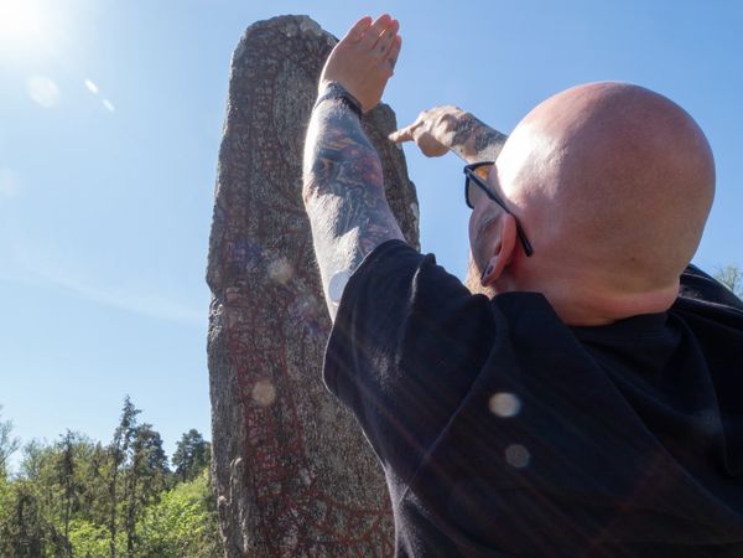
Going straight from the point at 420,424 to the black-framed glasses near 481,185 covers 242 millimetres.
Out of the black-framed glasses near 481,185 and the point at 420,424, closest to the camera is the point at 420,424.
Measured from the camera, the point at 458,454 is 750 millimetres away.
The z-distance from the camera to the point at 363,231 is 855 millimetres.
In camera coordinates, the point at 452,352 has a depth of 762 millimetres.
